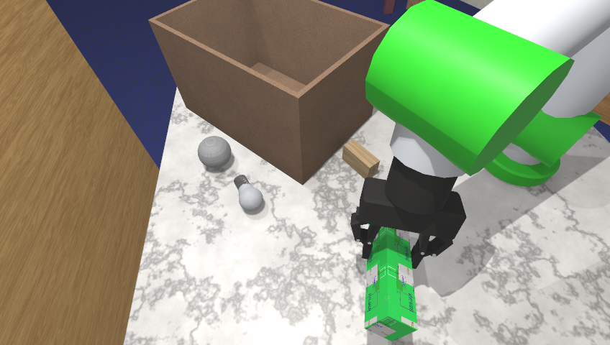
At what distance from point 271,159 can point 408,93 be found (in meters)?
0.41

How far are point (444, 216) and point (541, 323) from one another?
0.946 feet

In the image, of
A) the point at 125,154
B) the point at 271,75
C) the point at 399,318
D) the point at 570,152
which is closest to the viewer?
the point at 399,318

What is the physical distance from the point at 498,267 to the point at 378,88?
0.41 meters

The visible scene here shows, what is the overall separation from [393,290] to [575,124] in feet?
1.36

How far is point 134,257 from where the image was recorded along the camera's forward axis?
1069 millimetres

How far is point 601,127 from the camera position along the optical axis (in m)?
1.70

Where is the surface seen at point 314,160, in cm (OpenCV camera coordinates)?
(1.9, -2.3, 59.2)

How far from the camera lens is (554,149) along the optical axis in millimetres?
507

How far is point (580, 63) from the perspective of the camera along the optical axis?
45.5 centimetres

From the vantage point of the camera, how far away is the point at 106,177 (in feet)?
3.14

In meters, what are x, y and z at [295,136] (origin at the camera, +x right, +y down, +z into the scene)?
(-0.016, -0.060, 0.506)

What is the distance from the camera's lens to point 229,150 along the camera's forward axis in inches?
24.15

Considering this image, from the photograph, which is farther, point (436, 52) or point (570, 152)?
point (570, 152)

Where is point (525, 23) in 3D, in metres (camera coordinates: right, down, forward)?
(0.169, -0.115, 0.232)

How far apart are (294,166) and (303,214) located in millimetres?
93

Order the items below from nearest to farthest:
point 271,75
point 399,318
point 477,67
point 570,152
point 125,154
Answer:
point 477,67, point 399,318, point 570,152, point 271,75, point 125,154

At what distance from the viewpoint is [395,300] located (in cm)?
35.5

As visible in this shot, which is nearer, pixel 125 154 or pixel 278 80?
pixel 278 80

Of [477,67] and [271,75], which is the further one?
[271,75]

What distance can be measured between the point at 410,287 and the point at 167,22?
2.117ft

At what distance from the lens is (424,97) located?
9.40 inches

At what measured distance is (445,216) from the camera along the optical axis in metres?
0.33
